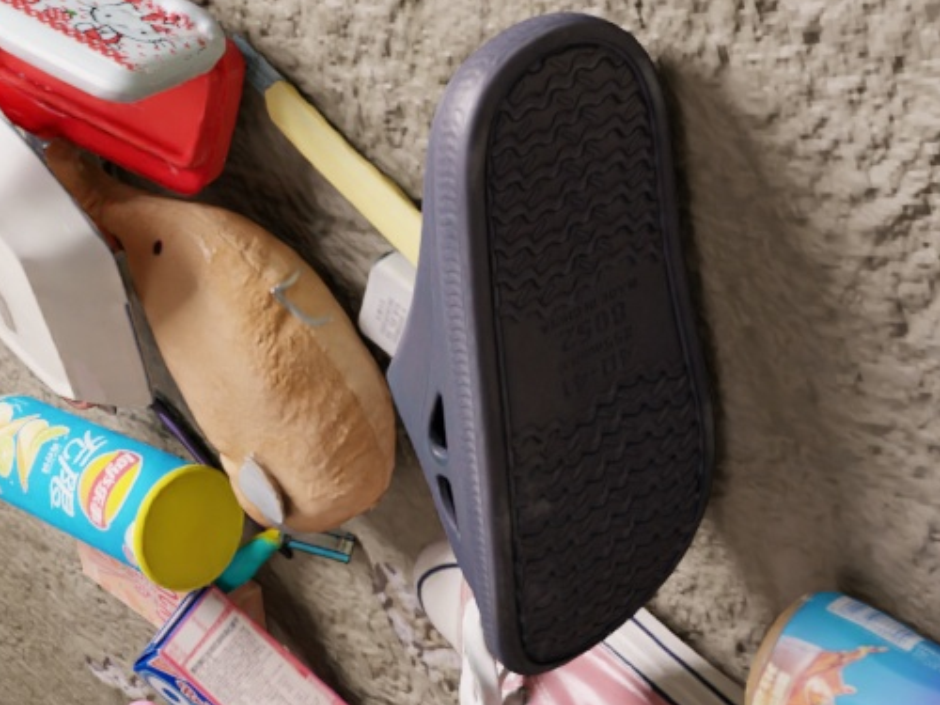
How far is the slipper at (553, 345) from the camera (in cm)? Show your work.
Opposite edges: (502, 31), (595, 646)
Physical size across the view ≈ 23.3 cm
Apparent size = √((595 - 502)² + (646 - 31)²) = 622 px
Focal length ≈ 1730 px
Depth = focal length × physical size / apparent size = 1730 × 23.3 / 622 = 64.8 cm
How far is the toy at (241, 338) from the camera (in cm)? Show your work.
Opposite edges: (69, 144), (291, 530)
Physical size across the view ≈ 20.9 cm
Apparent size = √((291 - 69)² + (530 - 144)²) = 445 px
Depth = focal length × physical size / apparent size = 1730 × 20.9 / 445 = 81.3 cm
